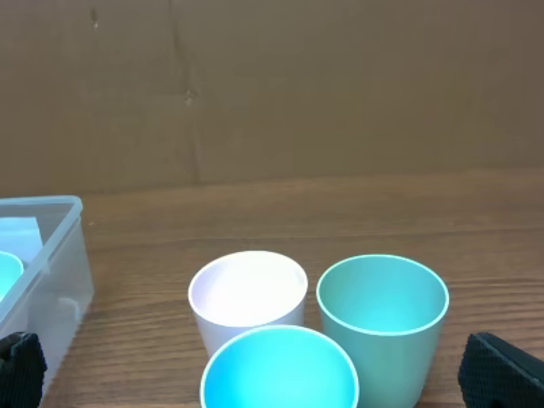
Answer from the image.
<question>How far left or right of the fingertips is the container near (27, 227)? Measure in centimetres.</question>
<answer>Just about 20.2 centimetres to the left.</answer>
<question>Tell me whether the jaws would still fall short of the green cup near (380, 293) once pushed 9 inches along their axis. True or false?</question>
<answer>False.</answer>
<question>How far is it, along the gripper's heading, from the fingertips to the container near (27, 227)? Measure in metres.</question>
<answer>0.282 metres from the fingertips.</answer>
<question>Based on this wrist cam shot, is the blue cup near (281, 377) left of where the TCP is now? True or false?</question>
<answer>False.</answer>
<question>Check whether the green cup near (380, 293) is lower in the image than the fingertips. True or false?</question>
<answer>False.</answer>
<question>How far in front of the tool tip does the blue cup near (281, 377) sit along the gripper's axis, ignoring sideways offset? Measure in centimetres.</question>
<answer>It's 11.5 centimetres.</answer>
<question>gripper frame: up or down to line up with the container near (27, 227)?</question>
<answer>To aim directly at the container near (27, 227), the end effector must shift, in its own frame, down.</answer>
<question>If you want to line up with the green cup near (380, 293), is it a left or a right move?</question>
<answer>Right!</answer>
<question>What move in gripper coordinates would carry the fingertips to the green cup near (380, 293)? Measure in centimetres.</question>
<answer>You'd move 9.2 centimetres to the right, 11.7 centimetres down and 17.9 centimetres forward.</answer>
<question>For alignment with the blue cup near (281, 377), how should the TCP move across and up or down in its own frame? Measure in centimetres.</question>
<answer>To center the blue cup near (281, 377) on the tool axis, the gripper moves 2.0 centimetres to the right and 12.8 centimetres down.</answer>
